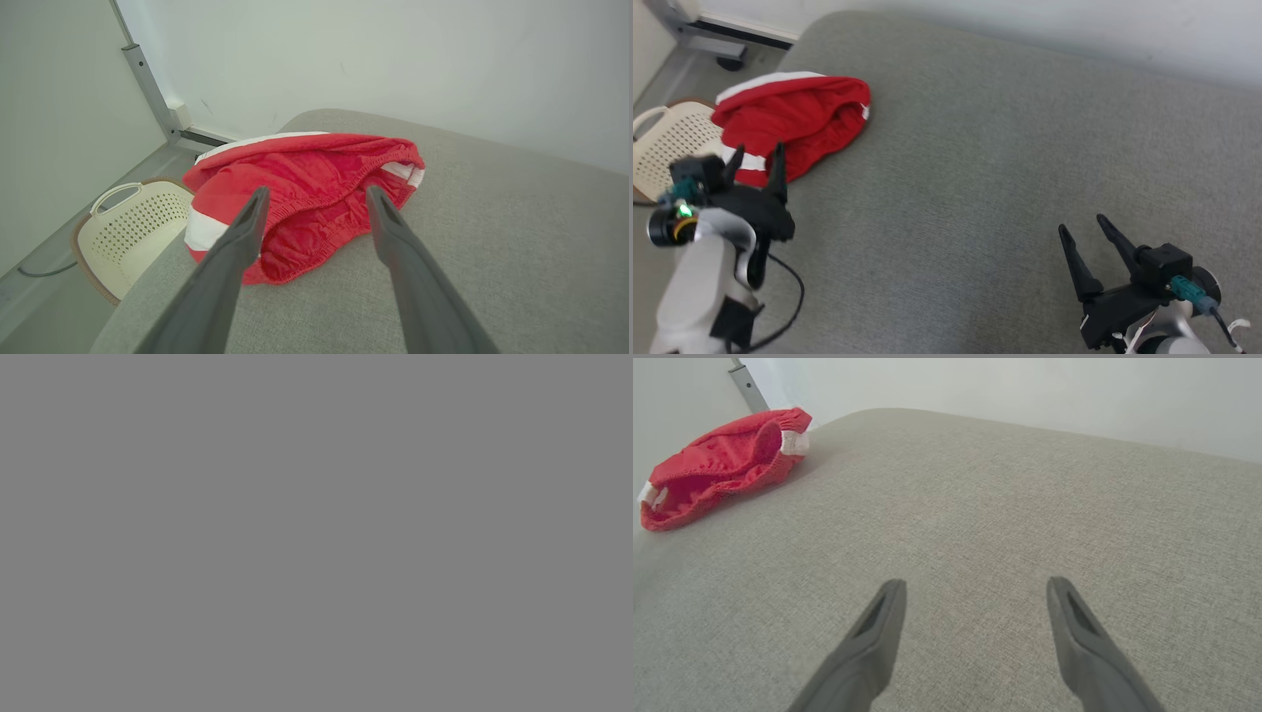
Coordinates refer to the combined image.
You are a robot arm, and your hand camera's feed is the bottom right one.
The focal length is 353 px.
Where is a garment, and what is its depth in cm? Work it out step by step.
Position in the image: (721, 463)
Edge pixels: (640, 503), (807, 429)
Size in pixels = sqrt((807 - 640)^2 + (503 - 429)^2) = 183 px
Physical size: about 19.1 cm
Distance = focal length * physical size / size in pixels = 353 * 19.1 / 183 = 36.8 cm
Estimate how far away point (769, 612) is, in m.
0.236
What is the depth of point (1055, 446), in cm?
33.8
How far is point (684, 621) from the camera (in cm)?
25.4
